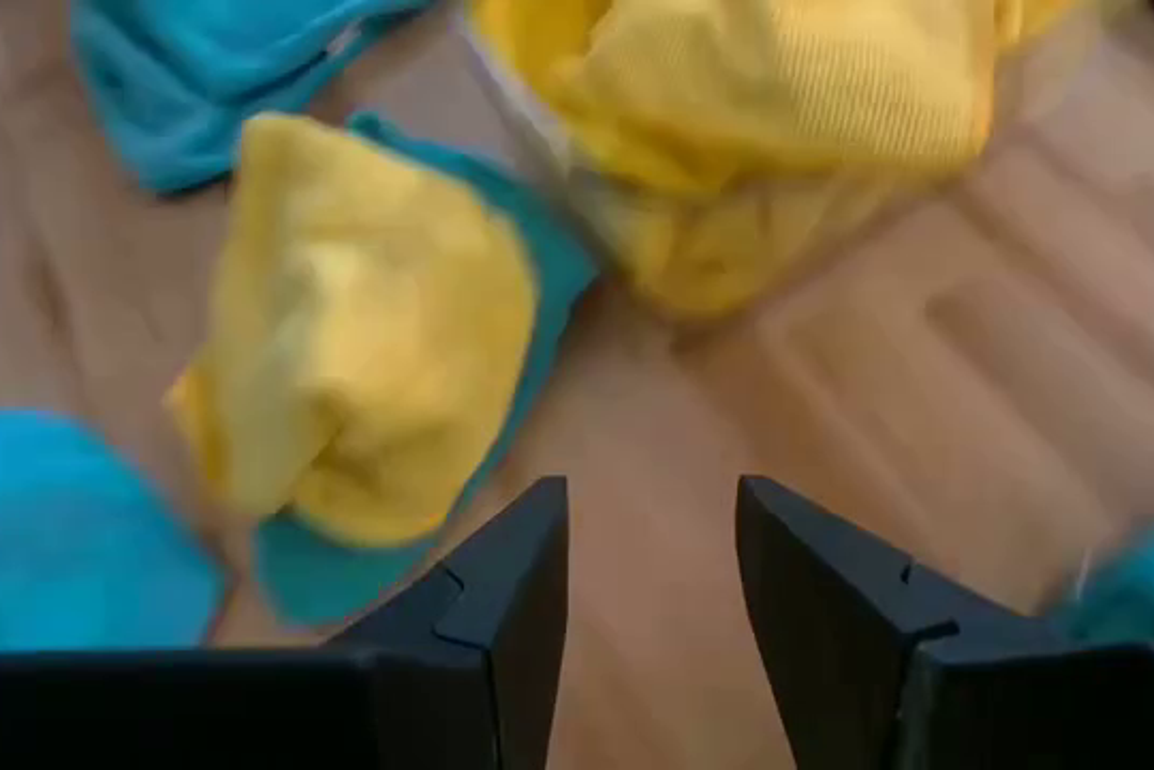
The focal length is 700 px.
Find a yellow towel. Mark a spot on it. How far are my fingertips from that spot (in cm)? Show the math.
Where the fingertips would meet: pixel (661, 506), depth ≈ 10.9 cm
Yellow towel: pixel (349, 383), depth ≈ 20.8 cm
Ahead = object depth - fingertip depth = 20.8 - 10.9 = 9.9 cm
Right of the fingertips ≈ -8.4 cm
Down from the fingertips ≈ -2.0 cm
Straight-line distance = √(ahead² + right² + down²) = √(9.9² + (-8.4)² + (-2.0)²) = 13.1 cm
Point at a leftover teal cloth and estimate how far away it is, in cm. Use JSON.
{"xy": [54, 563], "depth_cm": 26.5}
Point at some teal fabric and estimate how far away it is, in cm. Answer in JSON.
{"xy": [191, 63], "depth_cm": 34.7}
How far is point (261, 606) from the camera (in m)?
0.264
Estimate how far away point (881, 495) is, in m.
0.250
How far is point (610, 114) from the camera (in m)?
0.237
